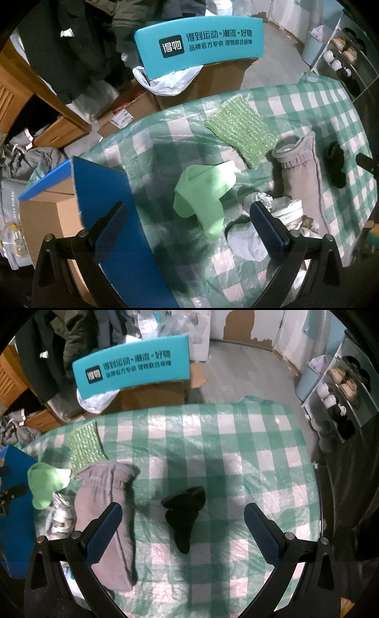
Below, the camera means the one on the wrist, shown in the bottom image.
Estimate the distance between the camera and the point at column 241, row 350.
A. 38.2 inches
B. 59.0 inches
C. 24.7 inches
A. 38.2 inches
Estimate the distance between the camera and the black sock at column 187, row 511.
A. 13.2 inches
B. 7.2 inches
B. 7.2 inches
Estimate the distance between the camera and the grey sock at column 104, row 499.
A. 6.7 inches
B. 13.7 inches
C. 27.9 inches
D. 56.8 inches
A. 6.7 inches
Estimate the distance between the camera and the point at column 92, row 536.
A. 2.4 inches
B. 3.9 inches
A. 2.4 inches
